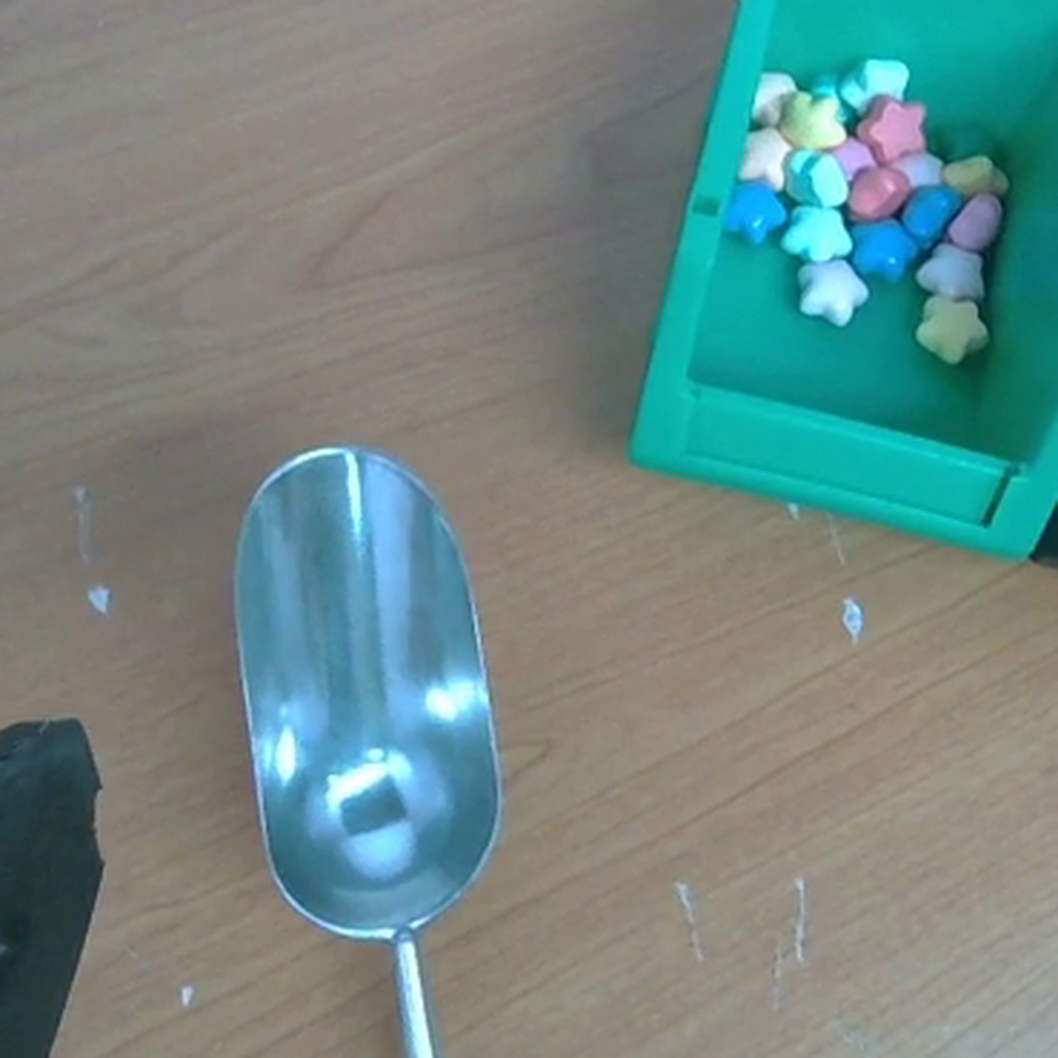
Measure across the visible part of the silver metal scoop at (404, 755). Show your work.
True size: about 5.9 cm
Edges: (255, 776), (493, 744)
Apparent size = sqrt((493 - 255)^2 + (776 - 744)^2) = 240 px
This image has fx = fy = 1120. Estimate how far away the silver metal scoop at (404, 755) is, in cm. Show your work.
Distance from the camera = focal length * true size / apparent size = 1120 * 5.9 / 240 = 27.5 cm
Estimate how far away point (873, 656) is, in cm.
33.3
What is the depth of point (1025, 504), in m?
0.312
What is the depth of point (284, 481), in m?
0.275
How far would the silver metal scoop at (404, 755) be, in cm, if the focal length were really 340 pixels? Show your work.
Distance from the camera = focal length * true size / apparent size = 340 * 5.9 / 240 = 8.4 cm
